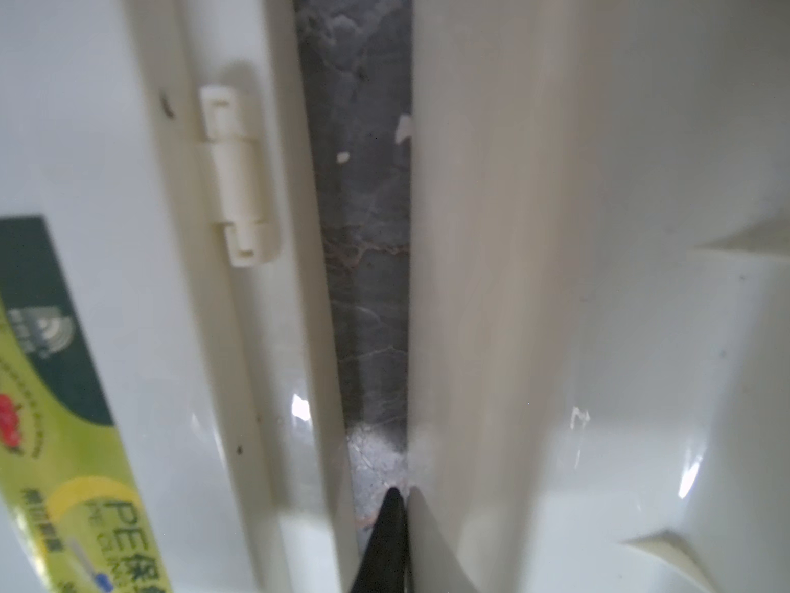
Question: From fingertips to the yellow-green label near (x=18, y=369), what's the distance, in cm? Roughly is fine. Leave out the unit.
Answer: 9

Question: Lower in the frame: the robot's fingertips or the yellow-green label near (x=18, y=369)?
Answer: the robot's fingertips

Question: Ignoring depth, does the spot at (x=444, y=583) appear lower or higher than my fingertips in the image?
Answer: lower

